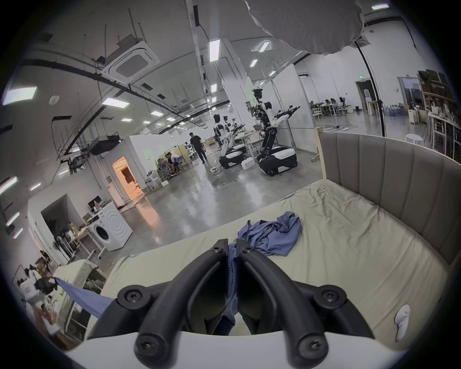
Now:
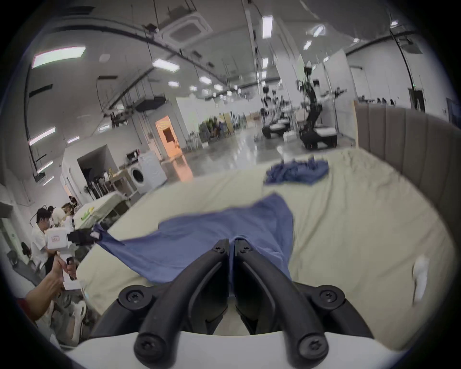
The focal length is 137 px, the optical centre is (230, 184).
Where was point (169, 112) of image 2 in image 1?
[124, 152]
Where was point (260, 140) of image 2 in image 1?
[219, 172]
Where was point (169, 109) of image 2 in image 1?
[124, 148]
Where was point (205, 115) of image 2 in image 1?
[161, 150]
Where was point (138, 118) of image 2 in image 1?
[95, 162]
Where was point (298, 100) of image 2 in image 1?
[250, 123]
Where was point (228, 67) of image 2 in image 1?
[179, 97]
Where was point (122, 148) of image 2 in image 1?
[83, 196]
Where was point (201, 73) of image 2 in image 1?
[152, 106]
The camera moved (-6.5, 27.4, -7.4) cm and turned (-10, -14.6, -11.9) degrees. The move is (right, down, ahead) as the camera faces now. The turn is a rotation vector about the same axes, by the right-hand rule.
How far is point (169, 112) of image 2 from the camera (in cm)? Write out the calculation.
In image 1: (124, 152)
Lens distortion: too large to triangulate
Depth by eye ≈ 628.8 cm
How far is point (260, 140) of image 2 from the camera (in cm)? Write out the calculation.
In image 1: (219, 172)
Lens distortion: small
Corrected for the turn = (219, 172) rotated by (10, 14.6, 11.9) degrees = (260, 149)
Parallax in y = 149 - 140 = 9 px, too small to triangulate
Depth by eye ≈ 388.1 cm
